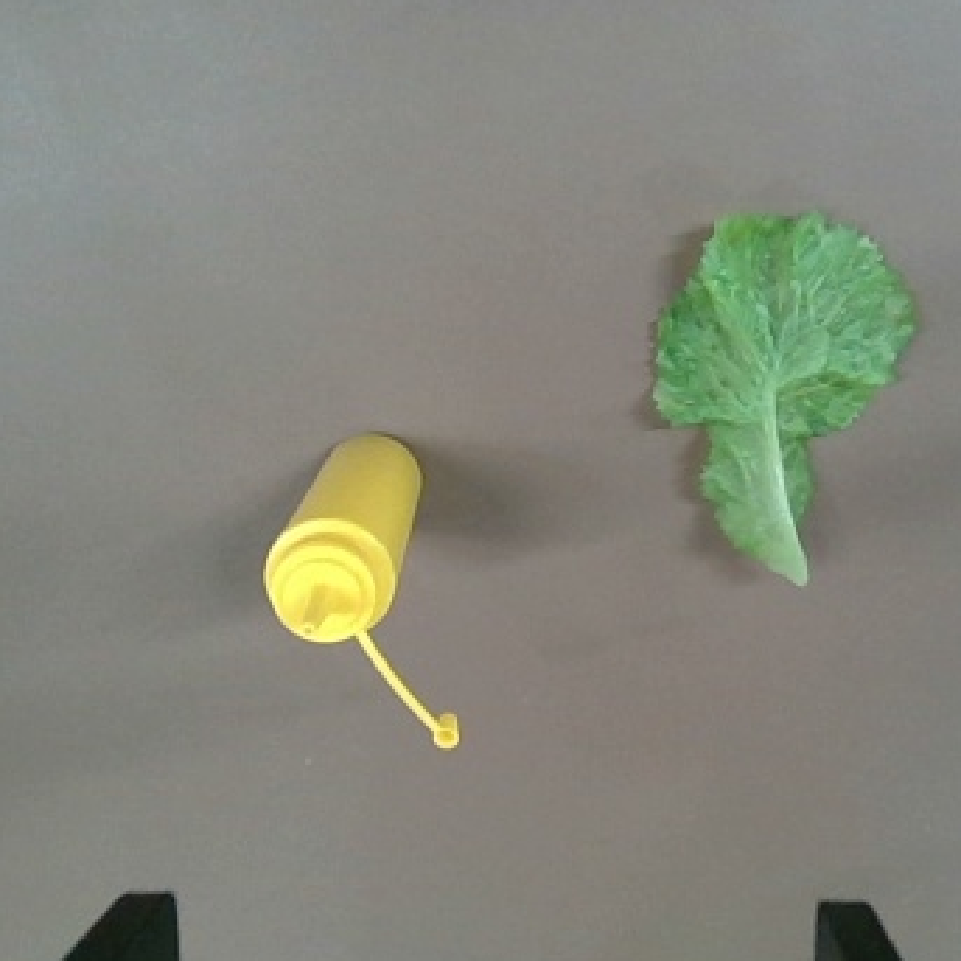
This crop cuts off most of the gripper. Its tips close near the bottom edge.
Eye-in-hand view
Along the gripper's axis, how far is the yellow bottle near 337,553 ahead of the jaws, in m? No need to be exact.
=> 0.23
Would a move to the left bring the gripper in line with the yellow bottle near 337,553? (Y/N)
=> Y
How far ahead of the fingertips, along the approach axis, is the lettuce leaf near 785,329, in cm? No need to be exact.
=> 35
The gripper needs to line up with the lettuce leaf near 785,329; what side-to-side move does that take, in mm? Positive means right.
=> 109
